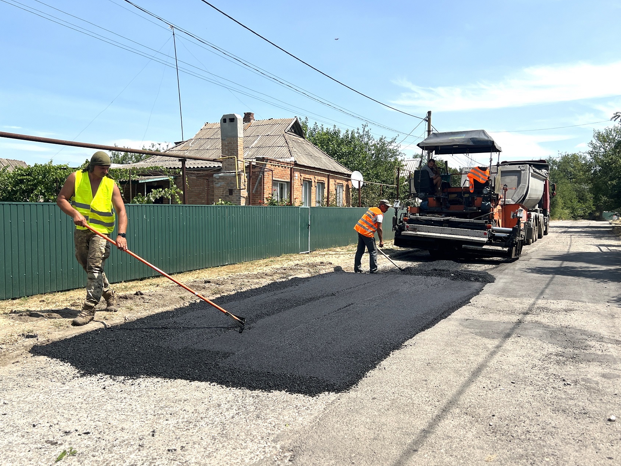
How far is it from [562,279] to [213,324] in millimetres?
7802

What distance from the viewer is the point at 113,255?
893 centimetres

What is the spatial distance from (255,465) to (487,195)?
11.9 meters

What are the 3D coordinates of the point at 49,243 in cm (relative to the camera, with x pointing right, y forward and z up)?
(-409, 788, -16)

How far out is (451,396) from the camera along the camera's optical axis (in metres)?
3.96

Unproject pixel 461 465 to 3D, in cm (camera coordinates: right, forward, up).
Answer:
(87, 288, -134)

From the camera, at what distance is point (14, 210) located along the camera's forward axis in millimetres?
7447

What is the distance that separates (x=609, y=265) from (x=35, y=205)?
13156mm

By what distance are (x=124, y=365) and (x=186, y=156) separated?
6564 mm

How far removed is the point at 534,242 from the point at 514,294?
13.3 meters

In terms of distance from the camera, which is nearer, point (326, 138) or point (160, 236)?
point (160, 236)

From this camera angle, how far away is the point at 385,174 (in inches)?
1265

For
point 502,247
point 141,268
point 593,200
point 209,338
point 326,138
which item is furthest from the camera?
point 593,200

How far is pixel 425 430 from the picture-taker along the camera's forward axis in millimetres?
3343

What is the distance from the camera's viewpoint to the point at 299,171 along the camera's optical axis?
2203 centimetres

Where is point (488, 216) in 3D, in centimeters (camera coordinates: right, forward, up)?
(456, 1301, 43)

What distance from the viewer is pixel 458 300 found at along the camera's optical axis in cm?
801

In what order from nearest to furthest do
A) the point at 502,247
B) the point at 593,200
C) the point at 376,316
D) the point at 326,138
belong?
the point at 376,316 < the point at 502,247 < the point at 326,138 < the point at 593,200

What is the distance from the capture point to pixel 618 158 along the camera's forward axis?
1338 inches

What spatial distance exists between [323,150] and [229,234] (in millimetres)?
22628

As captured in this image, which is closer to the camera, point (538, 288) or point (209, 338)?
point (209, 338)

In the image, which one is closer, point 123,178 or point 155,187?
point 123,178

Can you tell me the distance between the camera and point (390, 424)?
342 cm
